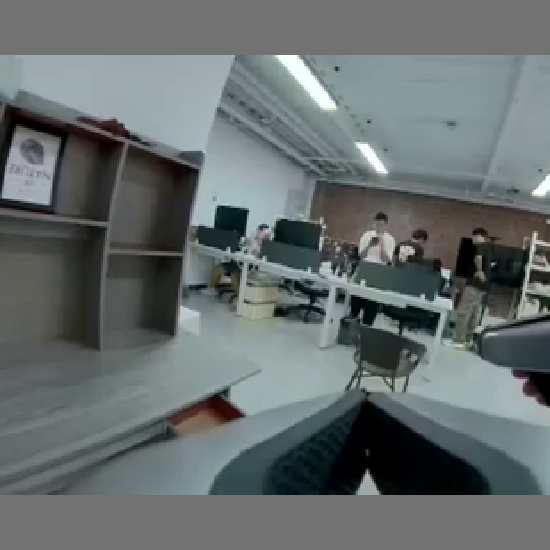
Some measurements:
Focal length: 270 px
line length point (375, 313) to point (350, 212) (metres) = 2.47
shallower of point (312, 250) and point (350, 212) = point (312, 250)
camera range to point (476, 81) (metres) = 1.70
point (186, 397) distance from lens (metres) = 0.63
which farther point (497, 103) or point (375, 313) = point (375, 313)
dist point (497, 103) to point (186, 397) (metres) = 3.29
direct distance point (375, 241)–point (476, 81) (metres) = 1.99
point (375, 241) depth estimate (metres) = 2.96
